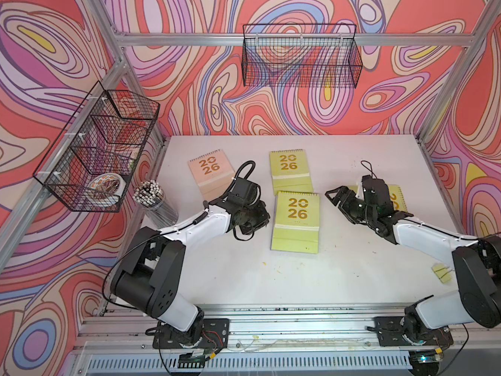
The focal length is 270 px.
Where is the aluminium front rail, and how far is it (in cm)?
(340, 342), 74.0 cm
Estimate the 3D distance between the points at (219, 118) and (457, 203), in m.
1.006
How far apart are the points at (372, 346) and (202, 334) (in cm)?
46.0
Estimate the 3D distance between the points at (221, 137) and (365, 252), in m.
0.770
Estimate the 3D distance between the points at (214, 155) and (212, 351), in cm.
68.6
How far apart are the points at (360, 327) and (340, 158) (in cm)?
61.2
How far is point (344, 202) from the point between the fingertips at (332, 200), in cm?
11.1
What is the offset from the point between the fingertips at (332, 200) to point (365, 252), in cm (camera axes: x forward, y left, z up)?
-1.2, -10.7, -16.9
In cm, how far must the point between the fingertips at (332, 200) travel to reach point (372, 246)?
20.2
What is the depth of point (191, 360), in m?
0.720
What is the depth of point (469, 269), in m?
0.448
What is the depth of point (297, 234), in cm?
91.2
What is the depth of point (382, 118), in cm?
119.2
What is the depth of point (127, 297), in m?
0.448
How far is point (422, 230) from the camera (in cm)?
58.1
